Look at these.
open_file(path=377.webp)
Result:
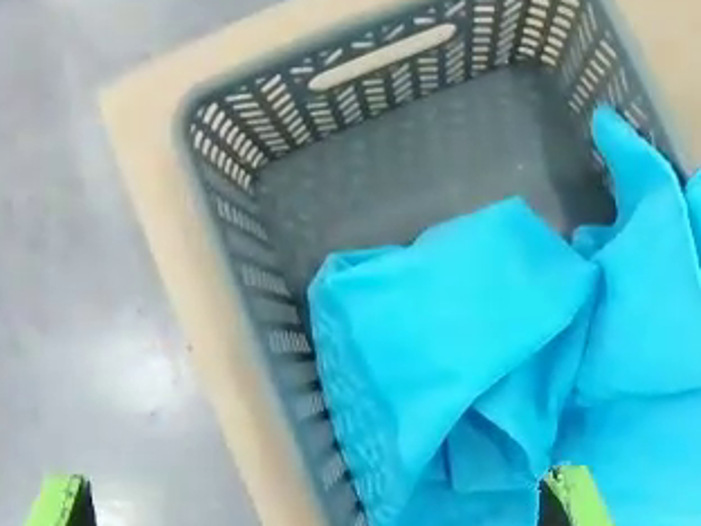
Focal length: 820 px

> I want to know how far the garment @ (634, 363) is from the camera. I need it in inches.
14.6
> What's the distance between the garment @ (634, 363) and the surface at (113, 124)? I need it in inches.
14.0
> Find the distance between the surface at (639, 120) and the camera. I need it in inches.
15.2
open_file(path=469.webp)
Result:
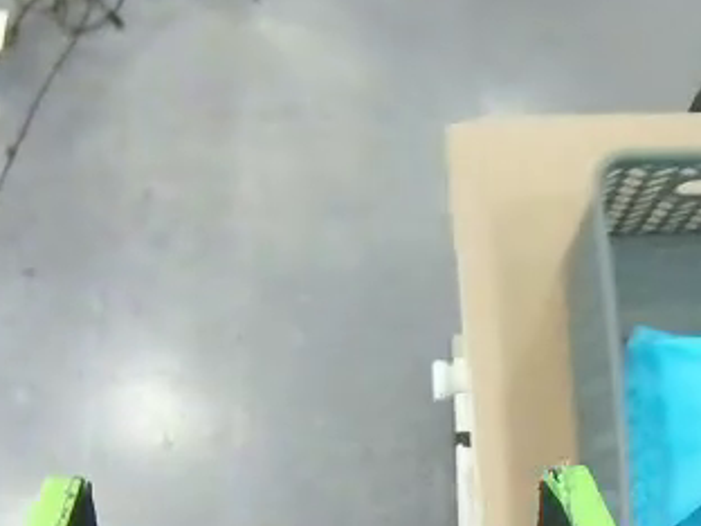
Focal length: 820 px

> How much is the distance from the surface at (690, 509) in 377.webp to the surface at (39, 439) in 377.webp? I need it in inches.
50.6
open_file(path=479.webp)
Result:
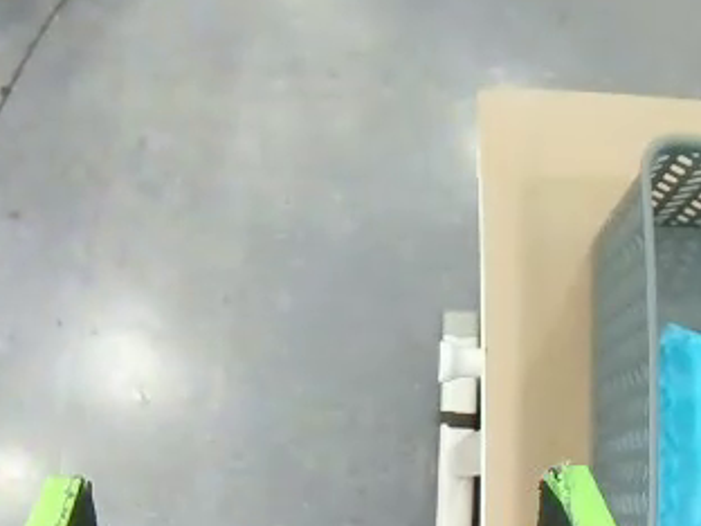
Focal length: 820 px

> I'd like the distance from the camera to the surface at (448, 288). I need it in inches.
55.5
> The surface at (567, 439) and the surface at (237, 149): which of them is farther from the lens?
surface at (237, 149)
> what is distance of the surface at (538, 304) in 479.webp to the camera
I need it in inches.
20.5
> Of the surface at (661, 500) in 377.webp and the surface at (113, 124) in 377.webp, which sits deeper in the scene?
surface at (113, 124) in 377.webp
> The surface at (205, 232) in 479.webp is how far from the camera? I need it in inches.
56.4
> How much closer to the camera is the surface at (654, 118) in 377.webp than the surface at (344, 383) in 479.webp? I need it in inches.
39.3
